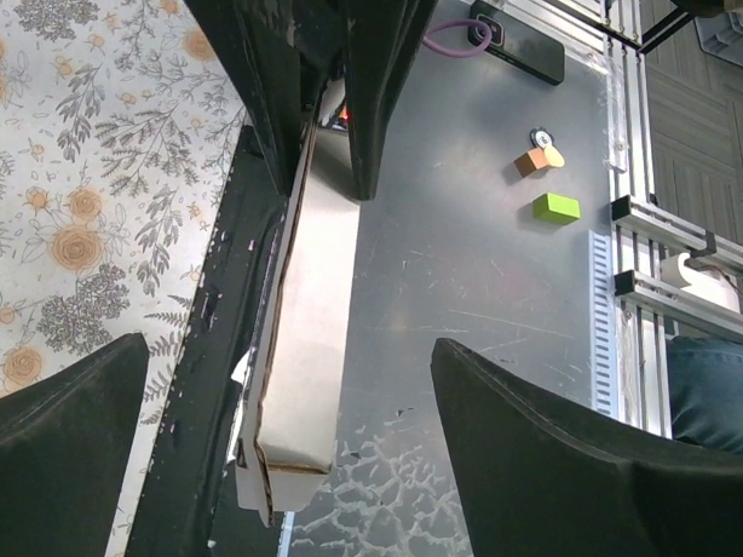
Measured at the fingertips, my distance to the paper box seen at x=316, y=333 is 0.008 meters.
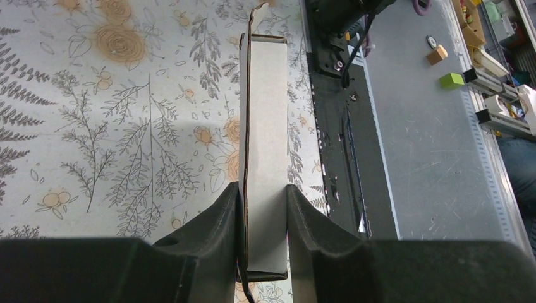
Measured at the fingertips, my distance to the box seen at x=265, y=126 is 0.034 meters.
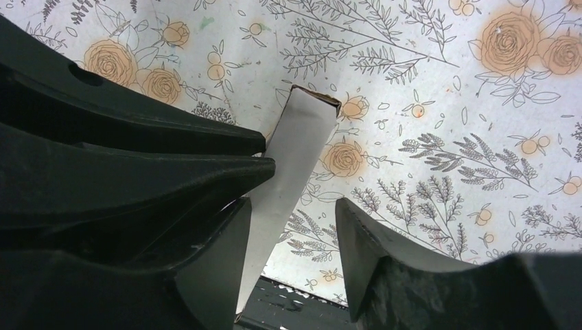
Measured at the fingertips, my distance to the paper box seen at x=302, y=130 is 0.037 meters.
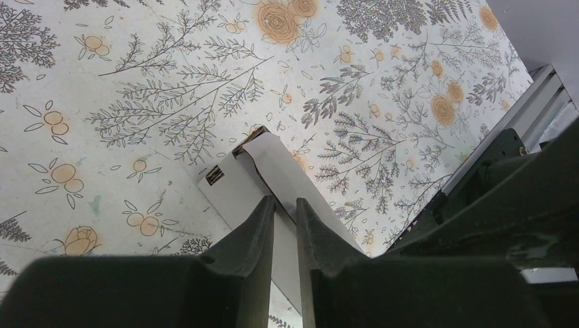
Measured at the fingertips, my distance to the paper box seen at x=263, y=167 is 0.022 meters.
